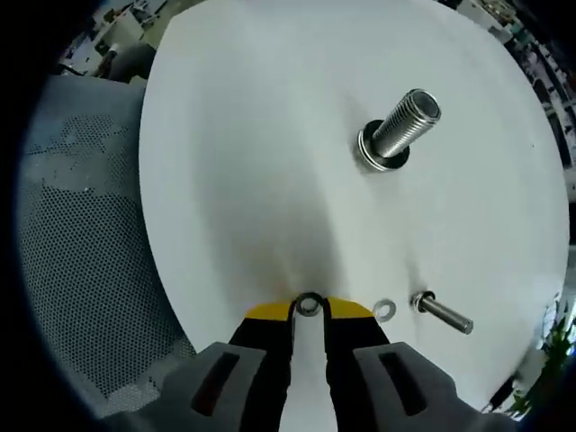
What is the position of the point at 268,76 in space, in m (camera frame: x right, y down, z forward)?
(-0.028, -0.120, 0.129)

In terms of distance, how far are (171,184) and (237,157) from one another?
6.1cm

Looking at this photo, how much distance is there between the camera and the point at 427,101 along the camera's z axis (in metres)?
0.061

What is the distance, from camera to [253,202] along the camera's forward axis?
125mm

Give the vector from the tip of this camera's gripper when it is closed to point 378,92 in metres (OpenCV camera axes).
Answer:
(0.054, -0.162, 0.001)

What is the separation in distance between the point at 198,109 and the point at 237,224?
108mm

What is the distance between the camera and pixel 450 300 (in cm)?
12.3

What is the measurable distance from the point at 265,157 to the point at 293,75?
81mm

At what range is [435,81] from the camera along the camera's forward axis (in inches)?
5.10

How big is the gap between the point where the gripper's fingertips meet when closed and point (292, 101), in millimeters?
145

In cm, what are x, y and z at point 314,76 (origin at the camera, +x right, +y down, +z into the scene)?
(1.1, -11.7, 12.9)

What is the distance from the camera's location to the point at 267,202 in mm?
125

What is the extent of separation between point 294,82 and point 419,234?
0.157 meters

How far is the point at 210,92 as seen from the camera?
5.06 inches

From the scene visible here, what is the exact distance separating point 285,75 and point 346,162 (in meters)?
0.094

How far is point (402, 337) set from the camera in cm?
12.2

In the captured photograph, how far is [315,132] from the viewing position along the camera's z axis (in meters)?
0.127

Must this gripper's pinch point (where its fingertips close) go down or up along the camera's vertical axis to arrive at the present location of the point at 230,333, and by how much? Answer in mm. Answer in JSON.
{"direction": "down", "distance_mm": 37}

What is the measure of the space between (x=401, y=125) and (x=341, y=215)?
2.74 inches

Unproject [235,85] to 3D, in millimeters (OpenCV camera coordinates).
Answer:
(-57, -112, 129)

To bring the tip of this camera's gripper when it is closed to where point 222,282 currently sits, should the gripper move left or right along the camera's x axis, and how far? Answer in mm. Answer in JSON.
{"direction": "left", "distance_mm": 69}

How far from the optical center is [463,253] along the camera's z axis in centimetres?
12.4
